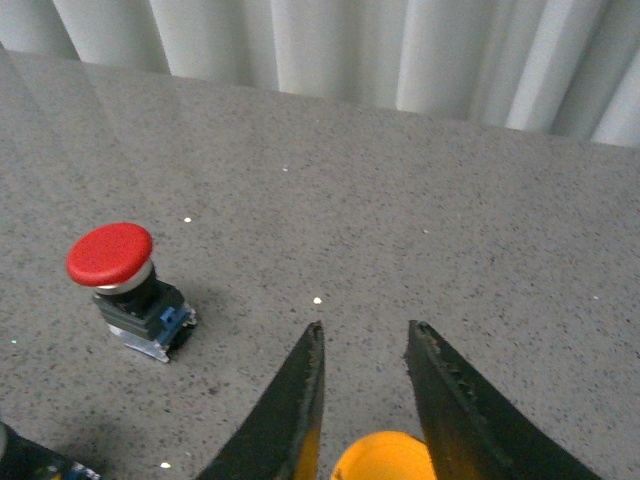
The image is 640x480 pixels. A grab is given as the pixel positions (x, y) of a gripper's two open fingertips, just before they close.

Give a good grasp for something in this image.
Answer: [[70, 321], [187, 261]]

